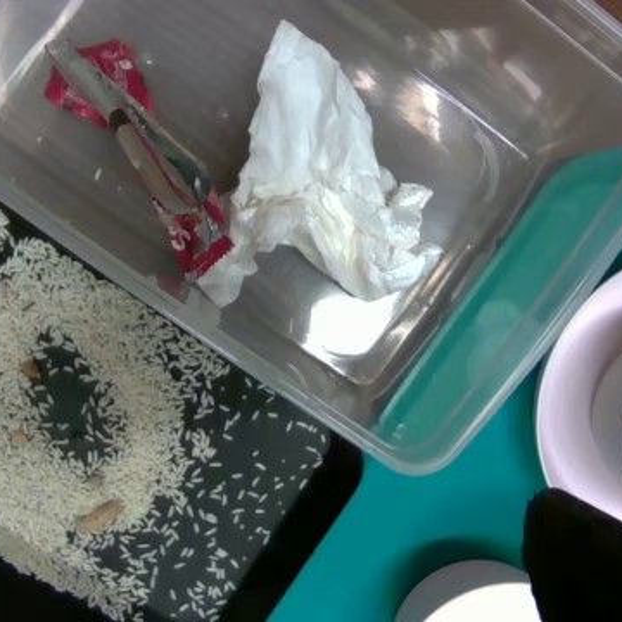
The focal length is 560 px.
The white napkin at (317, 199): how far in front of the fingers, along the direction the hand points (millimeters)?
approximately 190 mm
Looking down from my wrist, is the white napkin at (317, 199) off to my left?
no
